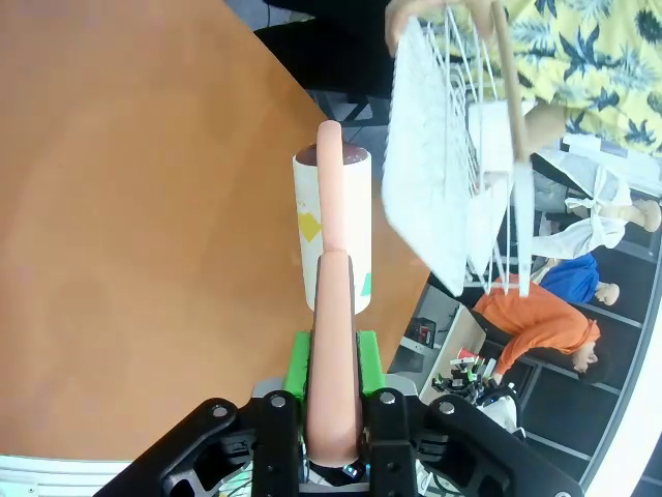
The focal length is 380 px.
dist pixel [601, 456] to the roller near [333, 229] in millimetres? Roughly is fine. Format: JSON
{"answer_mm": 4392}

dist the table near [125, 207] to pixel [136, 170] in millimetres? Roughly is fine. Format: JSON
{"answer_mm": 41}

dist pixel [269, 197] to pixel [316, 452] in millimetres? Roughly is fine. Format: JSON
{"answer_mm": 450}

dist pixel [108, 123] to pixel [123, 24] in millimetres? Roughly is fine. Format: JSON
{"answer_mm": 104}

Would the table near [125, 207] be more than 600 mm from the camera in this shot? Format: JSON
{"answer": false}

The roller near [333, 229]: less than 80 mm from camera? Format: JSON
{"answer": false}

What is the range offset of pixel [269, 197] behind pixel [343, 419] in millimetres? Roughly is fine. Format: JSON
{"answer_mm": 416}

